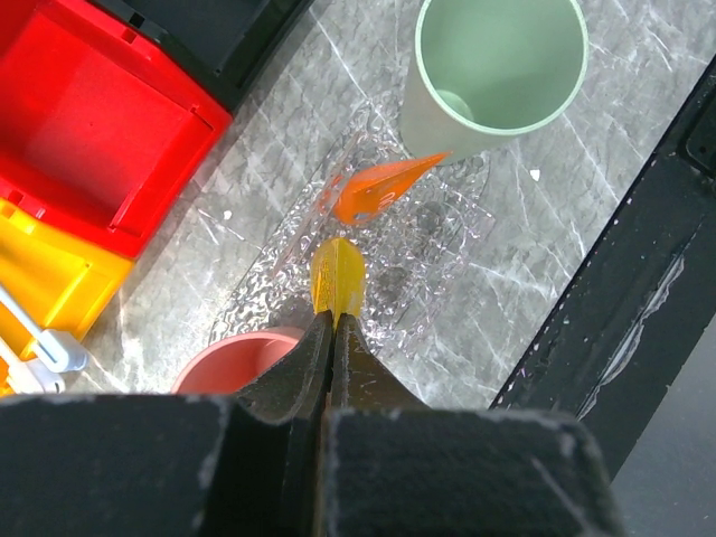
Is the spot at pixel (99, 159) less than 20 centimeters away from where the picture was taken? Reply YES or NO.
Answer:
NO.
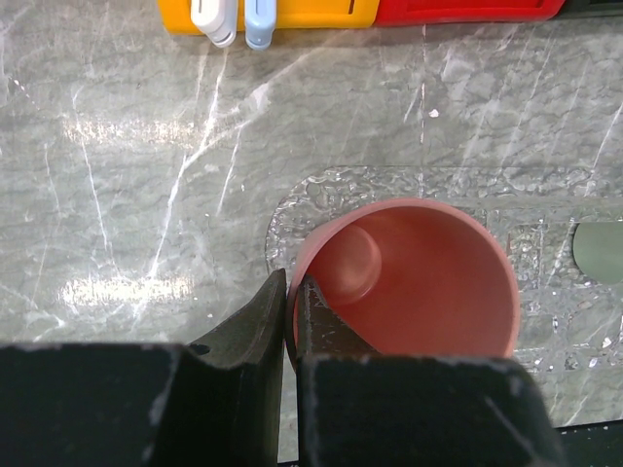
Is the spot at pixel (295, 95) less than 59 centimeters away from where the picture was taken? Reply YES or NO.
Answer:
YES.
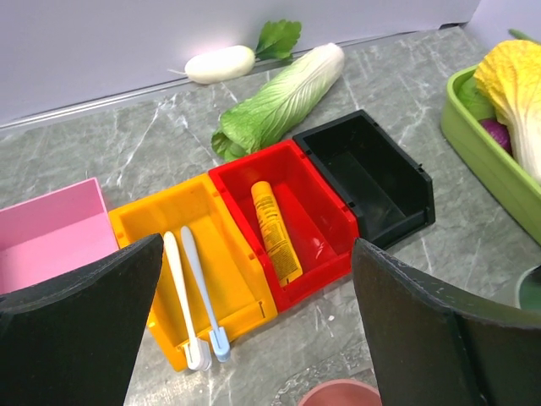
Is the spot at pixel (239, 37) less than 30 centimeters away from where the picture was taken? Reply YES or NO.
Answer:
NO.
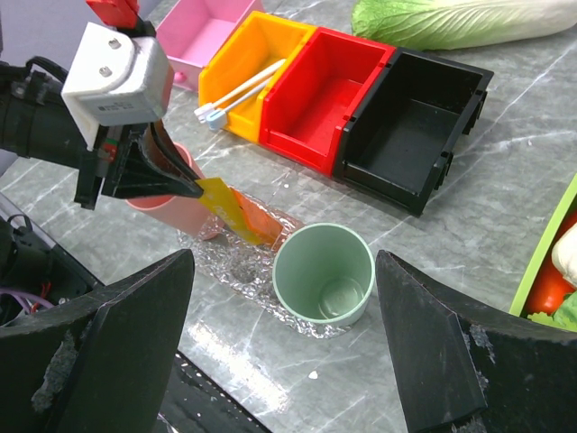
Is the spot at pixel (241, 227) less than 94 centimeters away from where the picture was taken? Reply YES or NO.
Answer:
YES.
